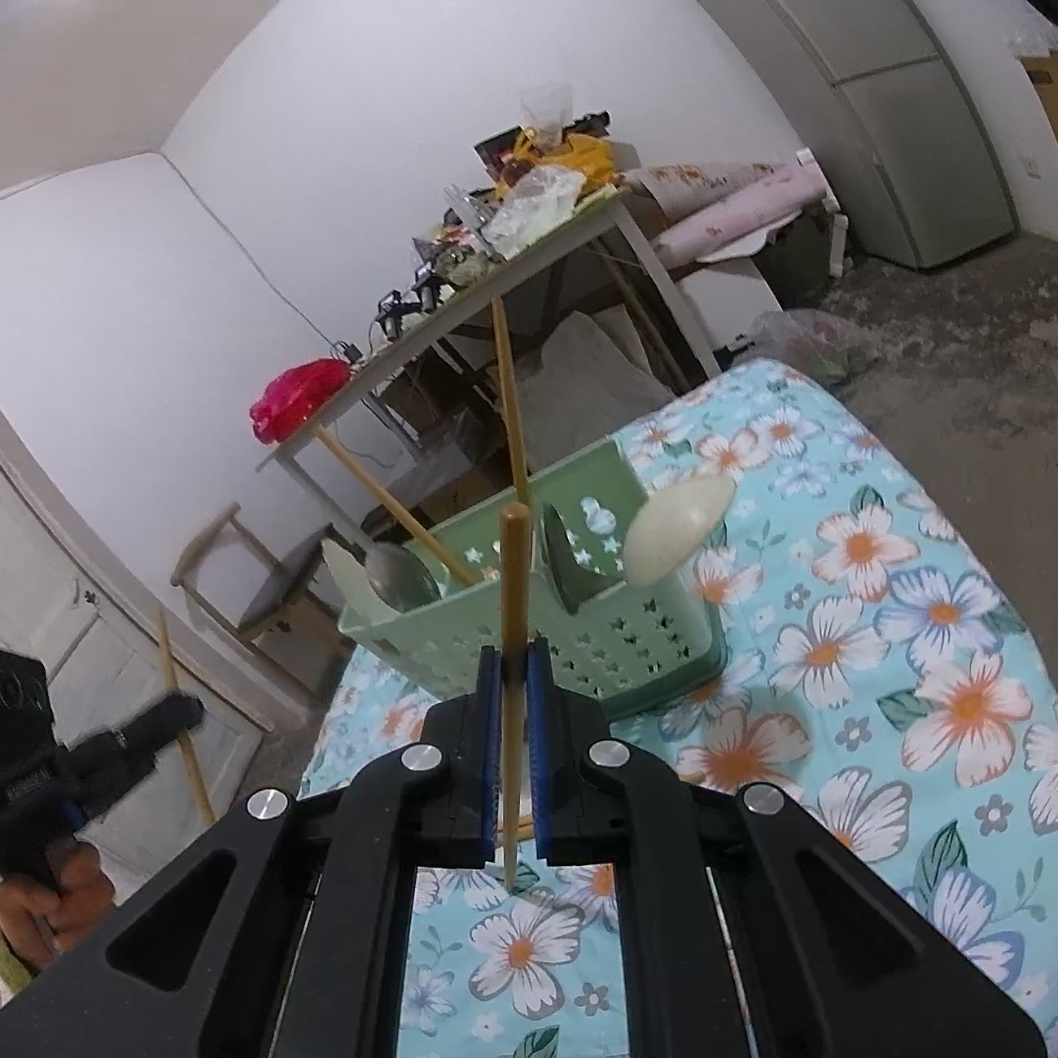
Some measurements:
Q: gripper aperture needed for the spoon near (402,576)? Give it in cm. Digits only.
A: 3.0
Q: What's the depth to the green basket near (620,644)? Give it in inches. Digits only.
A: 9.9
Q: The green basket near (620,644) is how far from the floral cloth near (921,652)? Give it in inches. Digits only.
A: 6.4
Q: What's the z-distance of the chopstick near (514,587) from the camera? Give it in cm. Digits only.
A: 10.9
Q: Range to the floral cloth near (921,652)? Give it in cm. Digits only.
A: 18.0
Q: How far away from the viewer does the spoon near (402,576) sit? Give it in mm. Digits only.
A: 252
